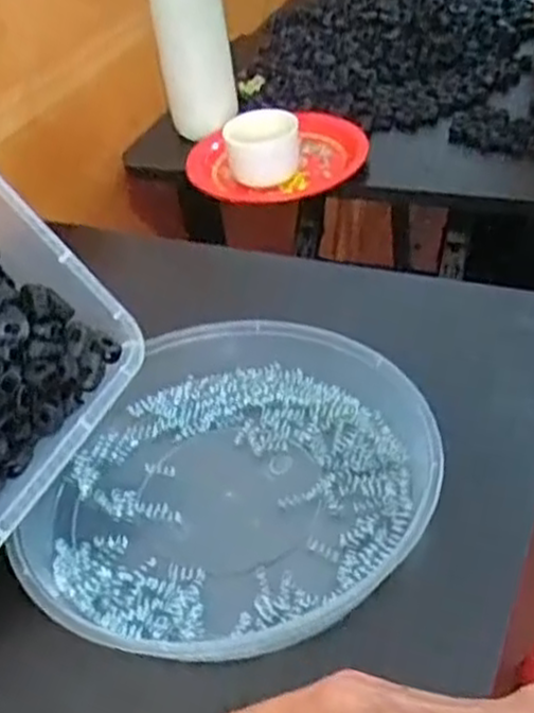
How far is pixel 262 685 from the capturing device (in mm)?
374

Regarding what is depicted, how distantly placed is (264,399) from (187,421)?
51 mm

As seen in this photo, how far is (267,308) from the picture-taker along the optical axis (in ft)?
2.165

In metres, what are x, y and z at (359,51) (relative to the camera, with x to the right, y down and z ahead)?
(0.100, -0.329, 0.880)

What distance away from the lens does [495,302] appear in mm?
589

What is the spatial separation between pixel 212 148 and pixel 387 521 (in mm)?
446

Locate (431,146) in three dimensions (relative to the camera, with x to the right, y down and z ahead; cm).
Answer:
(15.6, -19.8, 76.5)

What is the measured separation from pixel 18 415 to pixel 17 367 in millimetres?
27

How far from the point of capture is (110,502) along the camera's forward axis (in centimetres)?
46.7

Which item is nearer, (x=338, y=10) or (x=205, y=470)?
(x=205, y=470)

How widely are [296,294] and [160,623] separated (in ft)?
1.045

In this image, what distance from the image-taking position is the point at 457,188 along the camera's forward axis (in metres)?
0.711

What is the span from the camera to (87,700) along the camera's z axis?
0.383m

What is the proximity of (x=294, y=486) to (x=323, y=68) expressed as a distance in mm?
550

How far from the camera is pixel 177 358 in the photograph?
53.7 centimetres

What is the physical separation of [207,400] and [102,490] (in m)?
0.091

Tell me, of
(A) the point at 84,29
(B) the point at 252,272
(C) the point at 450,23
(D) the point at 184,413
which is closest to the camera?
(D) the point at 184,413

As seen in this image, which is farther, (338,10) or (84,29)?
(338,10)

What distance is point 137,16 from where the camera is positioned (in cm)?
79.8

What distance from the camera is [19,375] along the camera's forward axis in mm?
434

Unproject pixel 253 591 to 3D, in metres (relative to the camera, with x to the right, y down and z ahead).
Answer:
(-0.007, 0.120, 0.406)

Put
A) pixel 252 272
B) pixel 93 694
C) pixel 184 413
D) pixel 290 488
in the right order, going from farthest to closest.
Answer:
pixel 252 272
pixel 184 413
pixel 290 488
pixel 93 694
